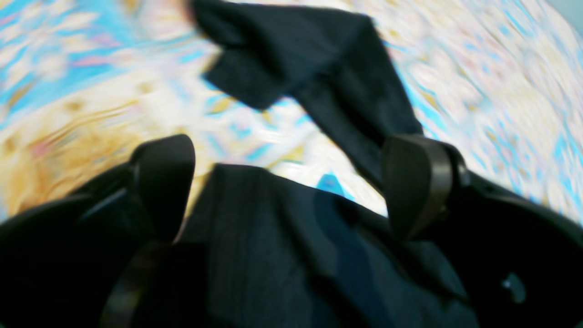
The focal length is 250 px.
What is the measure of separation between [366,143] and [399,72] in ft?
0.322

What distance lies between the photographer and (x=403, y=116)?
0.215m

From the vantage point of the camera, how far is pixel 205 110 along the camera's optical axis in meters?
0.161

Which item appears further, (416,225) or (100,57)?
(100,57)

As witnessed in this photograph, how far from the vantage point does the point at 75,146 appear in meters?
0.132

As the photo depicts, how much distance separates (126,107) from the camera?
147 mm

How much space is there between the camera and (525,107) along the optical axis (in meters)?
0.286

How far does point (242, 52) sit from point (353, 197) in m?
0.135

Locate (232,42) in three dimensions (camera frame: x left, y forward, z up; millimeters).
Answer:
(48, 187, 94)

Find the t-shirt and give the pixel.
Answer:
[283, 237]

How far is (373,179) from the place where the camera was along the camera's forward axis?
18.1 centimetres

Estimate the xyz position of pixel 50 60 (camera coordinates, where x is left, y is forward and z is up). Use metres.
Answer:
(0.145, 0.143, 0.062)

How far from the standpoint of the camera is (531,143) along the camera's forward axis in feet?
0.870

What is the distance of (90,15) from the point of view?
0.526ft

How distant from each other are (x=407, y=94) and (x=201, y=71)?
0.587 feet

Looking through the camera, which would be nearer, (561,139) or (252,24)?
(252,24)

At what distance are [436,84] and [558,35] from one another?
1.121ft

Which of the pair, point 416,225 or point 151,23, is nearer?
point 416,225
